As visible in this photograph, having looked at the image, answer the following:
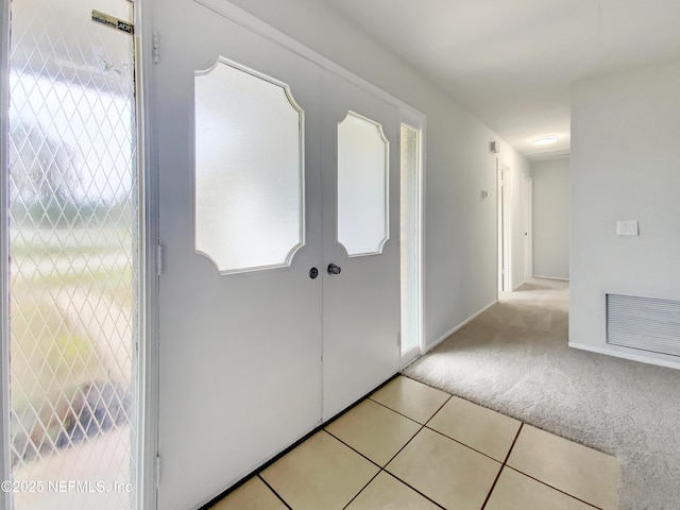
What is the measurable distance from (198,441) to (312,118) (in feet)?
5.41

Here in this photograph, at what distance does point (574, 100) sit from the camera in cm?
282

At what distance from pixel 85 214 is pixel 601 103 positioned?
3.84 metres

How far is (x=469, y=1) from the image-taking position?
176 centimetres

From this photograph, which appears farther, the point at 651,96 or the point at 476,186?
the point at 476,186

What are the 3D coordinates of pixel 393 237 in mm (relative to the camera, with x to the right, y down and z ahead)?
(416, -136, 2318)

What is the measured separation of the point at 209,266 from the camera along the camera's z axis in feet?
4.21

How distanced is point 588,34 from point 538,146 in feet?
10.9

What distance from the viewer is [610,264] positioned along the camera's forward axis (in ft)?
8.92

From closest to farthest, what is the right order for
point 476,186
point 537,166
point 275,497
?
point 275,497, point 476,186, point 537,166

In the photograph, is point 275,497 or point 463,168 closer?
point 275,497

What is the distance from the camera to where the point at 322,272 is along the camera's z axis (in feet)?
5.77

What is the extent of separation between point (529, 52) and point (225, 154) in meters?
2.47

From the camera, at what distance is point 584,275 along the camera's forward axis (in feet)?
9.35

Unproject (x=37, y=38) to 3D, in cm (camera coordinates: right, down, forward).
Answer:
(-94, -67, 93)

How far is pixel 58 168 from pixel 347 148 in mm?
1402

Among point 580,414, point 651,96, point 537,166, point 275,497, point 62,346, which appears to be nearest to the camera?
point 62,346

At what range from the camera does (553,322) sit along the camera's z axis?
142 inches

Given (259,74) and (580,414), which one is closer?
(259,74)

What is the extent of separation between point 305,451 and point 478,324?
267cm

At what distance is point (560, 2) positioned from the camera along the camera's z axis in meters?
1.77

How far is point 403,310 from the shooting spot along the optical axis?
8.53 feet

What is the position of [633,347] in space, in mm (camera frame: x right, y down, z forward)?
(2598, 822, 2645)
